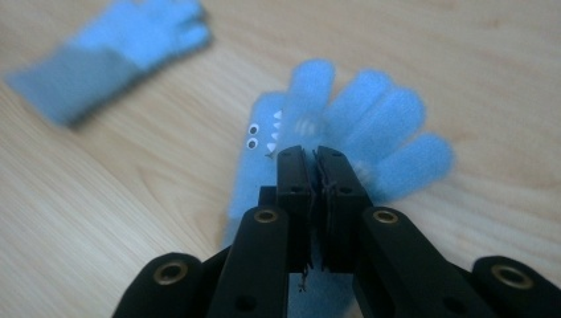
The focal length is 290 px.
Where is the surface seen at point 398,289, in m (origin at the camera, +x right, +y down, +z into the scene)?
(0.022, 0.024, 0.053)

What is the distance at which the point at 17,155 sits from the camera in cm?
18.1

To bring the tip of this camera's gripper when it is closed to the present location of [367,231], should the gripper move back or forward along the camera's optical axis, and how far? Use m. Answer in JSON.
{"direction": "back", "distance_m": 0.044}

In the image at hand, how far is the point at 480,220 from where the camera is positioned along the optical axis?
15.2cm

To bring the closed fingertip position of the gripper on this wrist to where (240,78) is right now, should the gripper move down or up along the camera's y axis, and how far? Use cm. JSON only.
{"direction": "up", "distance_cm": 6.1}

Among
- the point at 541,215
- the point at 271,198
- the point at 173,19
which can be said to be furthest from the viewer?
the point at 173,19

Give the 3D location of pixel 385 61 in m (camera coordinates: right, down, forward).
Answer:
(0.072, -0.066, 0.195)

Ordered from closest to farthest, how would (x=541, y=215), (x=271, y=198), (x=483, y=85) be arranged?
1. (x=271, y=198)
2. (x=541, y=215)
3. (x=483, y=85)

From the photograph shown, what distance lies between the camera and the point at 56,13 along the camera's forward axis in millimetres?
228

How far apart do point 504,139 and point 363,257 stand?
0.151 metres

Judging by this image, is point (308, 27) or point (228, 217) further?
point (308, 27)

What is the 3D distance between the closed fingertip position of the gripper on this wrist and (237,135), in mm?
78

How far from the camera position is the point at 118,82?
0.614ft

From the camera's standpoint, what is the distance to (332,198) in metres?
0.078

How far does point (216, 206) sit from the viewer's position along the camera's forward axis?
0.162 meters

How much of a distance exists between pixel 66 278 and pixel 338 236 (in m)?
0.155

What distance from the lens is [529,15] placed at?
0.204 m

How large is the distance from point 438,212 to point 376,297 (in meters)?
0.111

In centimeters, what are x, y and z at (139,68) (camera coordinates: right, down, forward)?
(-9.4, -6.0, 19.1)

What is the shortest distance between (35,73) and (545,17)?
1.154 ft

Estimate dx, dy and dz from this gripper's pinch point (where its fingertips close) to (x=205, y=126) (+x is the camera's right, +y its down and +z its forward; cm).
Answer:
(-5.6, -2.7, 7.0)

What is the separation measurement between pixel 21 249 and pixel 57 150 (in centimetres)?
6.0

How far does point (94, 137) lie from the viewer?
183 mm

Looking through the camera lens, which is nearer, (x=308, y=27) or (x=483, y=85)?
(x=483, y=85)

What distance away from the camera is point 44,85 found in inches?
7.19

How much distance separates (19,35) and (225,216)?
22.2cm

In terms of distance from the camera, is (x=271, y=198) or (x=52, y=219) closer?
(x=271, y=198)
